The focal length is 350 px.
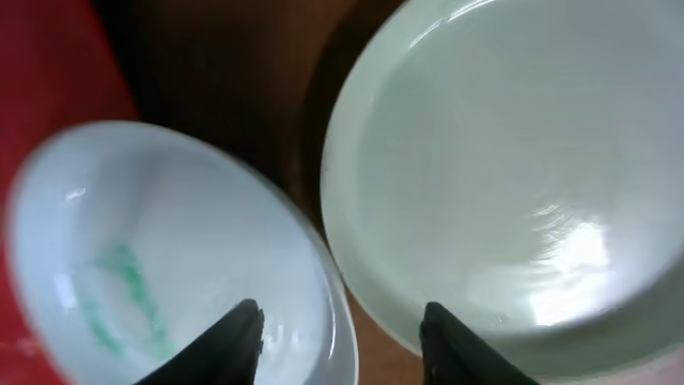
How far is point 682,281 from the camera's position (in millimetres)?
163

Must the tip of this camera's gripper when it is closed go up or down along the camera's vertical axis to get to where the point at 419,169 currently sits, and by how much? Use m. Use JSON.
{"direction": "up", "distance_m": 0.045}

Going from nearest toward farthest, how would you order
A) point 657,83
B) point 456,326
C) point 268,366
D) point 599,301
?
point 456,326
point 657,83
point 599,301
point 268,366

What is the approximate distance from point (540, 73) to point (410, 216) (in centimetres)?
8.6

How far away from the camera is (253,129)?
0.572ft

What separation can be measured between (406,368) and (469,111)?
0.142 meters

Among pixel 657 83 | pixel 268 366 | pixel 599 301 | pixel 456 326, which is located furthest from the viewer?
pixel 268 366

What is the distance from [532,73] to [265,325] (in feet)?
0.609

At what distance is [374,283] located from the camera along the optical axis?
0.597 feet

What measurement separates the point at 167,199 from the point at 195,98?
0.053m

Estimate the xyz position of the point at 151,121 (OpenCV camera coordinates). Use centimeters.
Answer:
(-9.8, -3.7, 18.0)

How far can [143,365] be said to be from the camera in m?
0.215

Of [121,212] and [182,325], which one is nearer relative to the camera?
[121,212]

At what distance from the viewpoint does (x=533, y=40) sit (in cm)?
15.0

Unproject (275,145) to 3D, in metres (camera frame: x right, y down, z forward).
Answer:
(-0.032, -0.023, 0.175)

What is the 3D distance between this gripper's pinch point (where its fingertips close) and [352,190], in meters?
0.086

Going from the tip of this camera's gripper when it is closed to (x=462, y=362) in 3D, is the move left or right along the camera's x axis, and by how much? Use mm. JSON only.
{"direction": "right", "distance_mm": 23}

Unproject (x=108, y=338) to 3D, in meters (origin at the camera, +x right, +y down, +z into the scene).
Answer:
(-0.142, 0.090, 0.211)

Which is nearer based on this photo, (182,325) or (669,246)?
(669,246)

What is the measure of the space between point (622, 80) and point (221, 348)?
0.185m

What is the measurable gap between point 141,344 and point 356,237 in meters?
0.152

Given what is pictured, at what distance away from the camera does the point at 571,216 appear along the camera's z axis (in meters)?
0.164

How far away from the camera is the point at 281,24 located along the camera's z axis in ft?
0.530

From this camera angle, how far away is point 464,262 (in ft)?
0.576

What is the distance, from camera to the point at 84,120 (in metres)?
0.183

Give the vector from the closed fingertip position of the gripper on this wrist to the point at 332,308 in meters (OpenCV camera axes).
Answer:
(-0.003, 0.029, 0.093)

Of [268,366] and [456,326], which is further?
[268,366]
